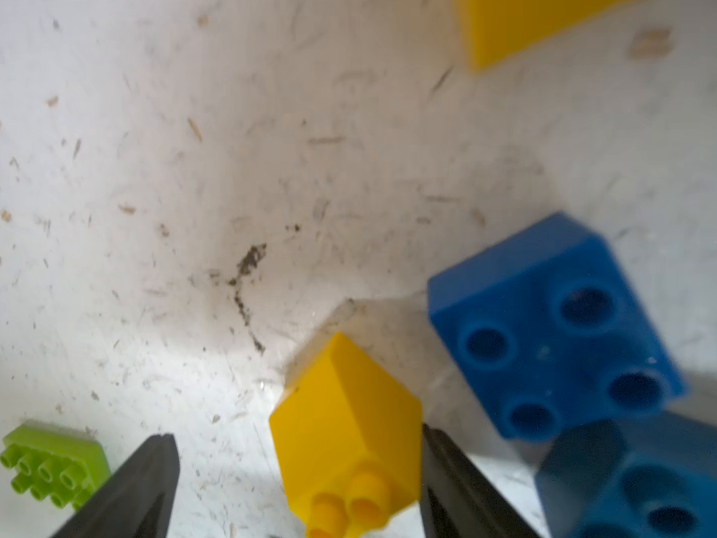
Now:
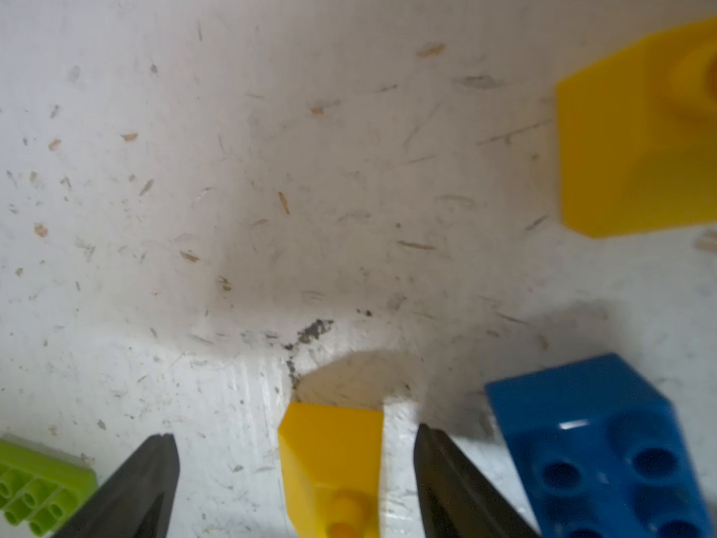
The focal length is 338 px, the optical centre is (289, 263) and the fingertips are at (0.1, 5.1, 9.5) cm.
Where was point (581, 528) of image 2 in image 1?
[524, 403]
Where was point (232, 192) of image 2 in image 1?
[147, 131]
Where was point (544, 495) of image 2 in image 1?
[475, 373]
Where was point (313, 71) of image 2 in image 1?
out of view
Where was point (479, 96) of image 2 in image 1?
out of view
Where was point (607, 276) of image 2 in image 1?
[533, 119]
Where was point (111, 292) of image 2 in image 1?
[72, 262]
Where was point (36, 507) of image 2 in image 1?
[52, 480]
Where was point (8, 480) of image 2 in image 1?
[28, 459]
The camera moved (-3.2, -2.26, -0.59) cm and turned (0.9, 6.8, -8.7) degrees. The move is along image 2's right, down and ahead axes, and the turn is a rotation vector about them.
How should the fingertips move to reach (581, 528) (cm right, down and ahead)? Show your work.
Match in image 1: (524, 403)
Lens distortion: small
With the camera's turn undone = (524, 403) rotated by (-0.9, -6.8, 8.7) degrees = (448, 429)
Parallax in x = 448 − 581 = -133 px
Pixels from centre = 448 − 289 = 159 px
Depth = (focal length × move right − pixels from centre × move ahead) ÷ parallax = (338 × (-3.2) − 159 × (-0.59)) ÷ (-133) = (-1081.6 − (-93.81)) ÷ (-133) = -987.79 ÷ (-133) = 7.4 cm
Right of the camera ≈ 6.4 cm
Down from the camera ≈ 5.5 cm
From the fingertips = (right, down, depth) − fingertips = (6.4, 5.5, 7.4) − (0.1, 5.1, 9.5) = (6.3, 0.4, -2.1) cm
If I closed now, would that point be between the fingertips? no
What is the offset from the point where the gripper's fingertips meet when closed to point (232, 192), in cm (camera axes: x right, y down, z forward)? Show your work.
Match in image 1: (147, 131)
Lens distortion: small
With the camera's turn undone = (147, 131) rotated by (-0.9, -6.8, 8.7) degrees = (121, 106)
Parallax in x = 121 − 232 = -111 px
Pixels from centre = 121 − 289 = -168 px
Depth = (focal length × move right − pixels from centre × move ahead) ÷ parallax = (338 × (-3.2) − (-168) × (-0.59)) ÷ (-111) = (-1081.6 − 99.12) ÷ (-111) = -1180.72 ÷ (-111) = 10.6 cm
Right of the camera = (x − centre x) × depth ÷ focal length = (232 − 289) × 10.6 ÷ 338 = -1.8 cm
Down from the camera = (y − centre y) × depth ÷ focal length = (192 − 263) × 10.6 ÷ 338 = -2.2 cm
From the fingertips = (right, down, depth) − fingertips = (-1.8, -2.2, 10.6) − (0.1, 5.1, 9.5) = (-1.9, -7.3, 1.1) cm
If I closed now, would that point be between the fingertips? no
